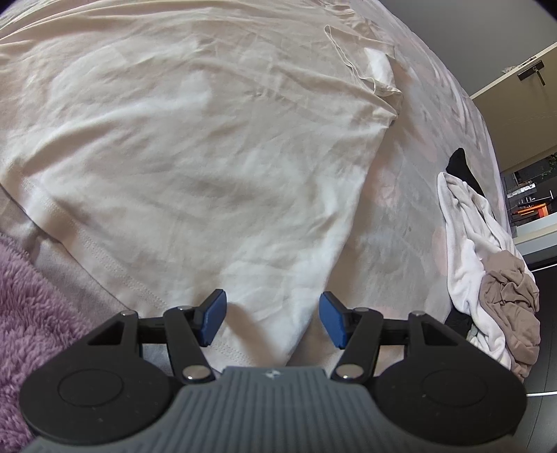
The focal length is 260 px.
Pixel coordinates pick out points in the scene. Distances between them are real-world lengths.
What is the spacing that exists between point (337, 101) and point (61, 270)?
0.31 meters

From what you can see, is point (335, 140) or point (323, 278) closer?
point (323, 278)

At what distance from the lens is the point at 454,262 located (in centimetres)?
30.2

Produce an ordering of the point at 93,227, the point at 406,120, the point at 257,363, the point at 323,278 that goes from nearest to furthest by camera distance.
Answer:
the point at 93,227
the point at 257,363
the point at 323,278
the point at 406,120

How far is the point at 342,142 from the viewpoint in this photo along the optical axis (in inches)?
9.99

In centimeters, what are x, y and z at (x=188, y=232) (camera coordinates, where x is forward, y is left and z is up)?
(16.8, 5.6, 0.2)

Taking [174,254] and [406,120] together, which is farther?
[406,120]

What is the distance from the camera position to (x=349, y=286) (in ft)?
0.70

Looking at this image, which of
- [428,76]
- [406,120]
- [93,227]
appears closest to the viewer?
[93,227]

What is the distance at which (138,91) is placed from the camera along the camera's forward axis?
0.17 metres

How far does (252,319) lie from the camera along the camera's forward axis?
0.555ft

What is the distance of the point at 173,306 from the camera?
0.15 m

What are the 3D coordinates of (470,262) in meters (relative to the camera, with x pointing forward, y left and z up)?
(0.301, -0.289, -0.040)

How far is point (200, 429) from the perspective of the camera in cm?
3.7

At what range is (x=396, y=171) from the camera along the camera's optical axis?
297 mm

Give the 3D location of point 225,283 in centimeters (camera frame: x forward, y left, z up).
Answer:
(17.0, 3.2, -3.2)

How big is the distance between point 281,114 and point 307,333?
0.19 meters

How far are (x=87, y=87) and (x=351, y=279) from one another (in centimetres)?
28.8

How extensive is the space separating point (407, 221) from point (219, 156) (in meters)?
0.22

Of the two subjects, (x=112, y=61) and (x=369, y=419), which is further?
(x=112, y=61)

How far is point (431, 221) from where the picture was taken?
30.9cm

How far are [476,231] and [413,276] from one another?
0.20m

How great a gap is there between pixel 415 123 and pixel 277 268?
1.192 ft
